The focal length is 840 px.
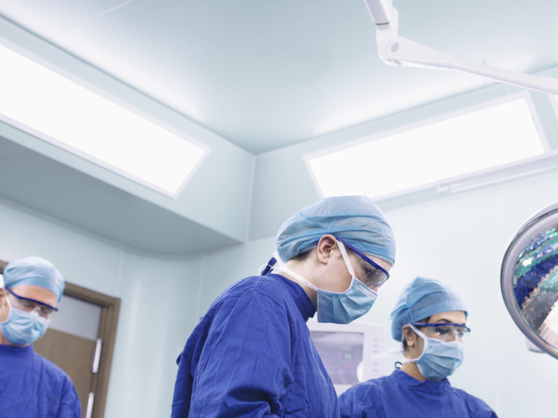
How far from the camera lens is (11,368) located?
3.10 m

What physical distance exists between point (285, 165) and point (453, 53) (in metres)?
1.36

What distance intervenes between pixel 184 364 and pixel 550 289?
887 mm

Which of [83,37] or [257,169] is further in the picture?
[257,169]

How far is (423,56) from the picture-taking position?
261 centimetres

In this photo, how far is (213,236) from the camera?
194 inches

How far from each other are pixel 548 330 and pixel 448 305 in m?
0.68

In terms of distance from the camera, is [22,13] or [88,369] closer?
[22,13]

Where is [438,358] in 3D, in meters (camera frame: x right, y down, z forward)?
(0.50, 0.47, 2.60)

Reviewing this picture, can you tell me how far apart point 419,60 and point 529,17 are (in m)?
1.11

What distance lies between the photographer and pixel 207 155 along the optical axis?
4673 millimetres

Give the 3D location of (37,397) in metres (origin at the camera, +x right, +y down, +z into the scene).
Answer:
(-0.85, 0.68, 3.12)

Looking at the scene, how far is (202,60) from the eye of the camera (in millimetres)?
4046

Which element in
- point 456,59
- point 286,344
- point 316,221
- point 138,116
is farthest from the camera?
point 138,116

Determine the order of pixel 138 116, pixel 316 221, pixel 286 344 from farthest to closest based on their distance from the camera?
1. pixel 138 116
2. pixel 316 221
3. pixel 286 344

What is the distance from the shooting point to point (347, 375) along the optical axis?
395cm

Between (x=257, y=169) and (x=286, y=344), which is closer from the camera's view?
(x=286, y=344)

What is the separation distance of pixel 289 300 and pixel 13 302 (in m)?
1.77

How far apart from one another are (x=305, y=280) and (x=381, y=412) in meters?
0.86

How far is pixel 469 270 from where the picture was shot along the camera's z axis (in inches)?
159

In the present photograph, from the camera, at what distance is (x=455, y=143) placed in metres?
4.16

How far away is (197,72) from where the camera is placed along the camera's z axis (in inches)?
163

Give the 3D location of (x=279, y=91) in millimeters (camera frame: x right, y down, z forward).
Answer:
(15, -575, 4218)
